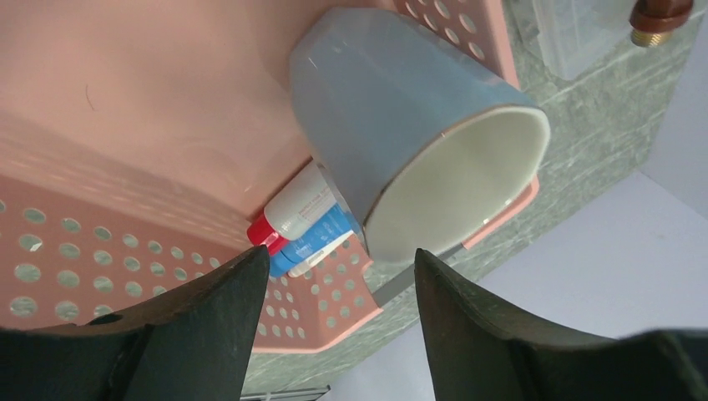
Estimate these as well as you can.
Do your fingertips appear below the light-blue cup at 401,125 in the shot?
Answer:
Yes.
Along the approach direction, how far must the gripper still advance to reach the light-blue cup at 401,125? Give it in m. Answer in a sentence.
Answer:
Along where the gripper points, the separation between its tips and the light-blue cup at 401,125 is 0.012m.
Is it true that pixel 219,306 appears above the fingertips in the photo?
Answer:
No.
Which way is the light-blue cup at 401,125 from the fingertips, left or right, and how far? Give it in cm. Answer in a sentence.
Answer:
The left-right offset of the light-blue cup at 401,125 with respect to the end effector is 2.1cm right.
